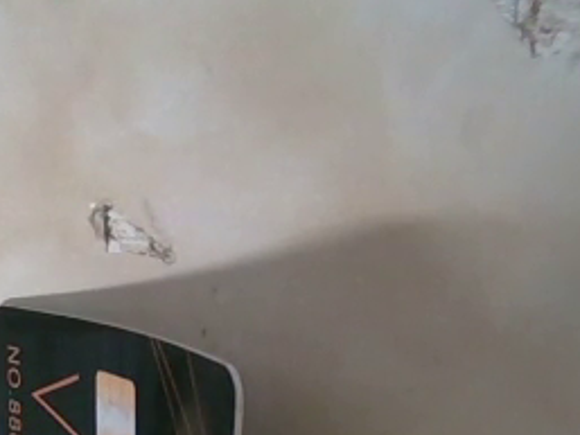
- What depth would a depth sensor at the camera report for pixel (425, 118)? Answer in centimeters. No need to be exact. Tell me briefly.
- Maybe 9 cm.
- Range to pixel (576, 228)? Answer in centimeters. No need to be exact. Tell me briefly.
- 9 cm, roughly.
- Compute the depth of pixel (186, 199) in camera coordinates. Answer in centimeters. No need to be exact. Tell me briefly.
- Looks like 10 cm.
